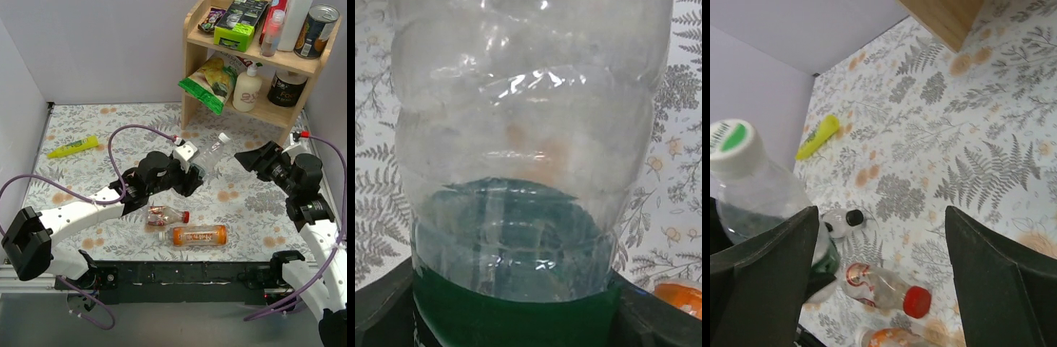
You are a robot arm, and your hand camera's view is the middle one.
What distance separates the surface at 655,79 from the camera, in mm? Use a full sentence.
The image puts the surface at 655,79 at a depth of 420 mm.
Compute the depth of the surface at 615,201 in camera coordinates. (in mm) Use a full sentence.
The surface at 615,201 lies at roughly 361 mm from the camera.
If I drew a straight line from the surface at 617,289 to the surface at 655,79, how long would it be, in mm? Use a full sentence.
distance from the surface at 617,289 to the surface at 655,79 is roughly 356 mm
What's the range from the camera to the surface at 626,189, in mm? Use a full sentence.
The scene depth at the surface at 626,189 is 370 mm.
